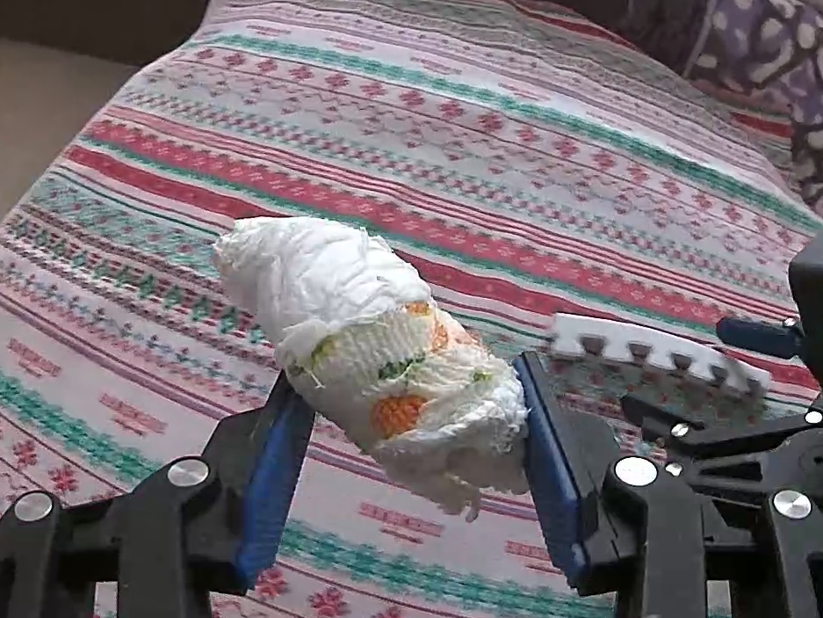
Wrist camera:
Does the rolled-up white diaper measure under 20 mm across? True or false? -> false
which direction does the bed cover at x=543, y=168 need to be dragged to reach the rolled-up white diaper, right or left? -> left
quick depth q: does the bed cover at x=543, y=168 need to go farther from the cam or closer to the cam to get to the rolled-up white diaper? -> closer
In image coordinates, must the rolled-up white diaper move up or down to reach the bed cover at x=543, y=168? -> up
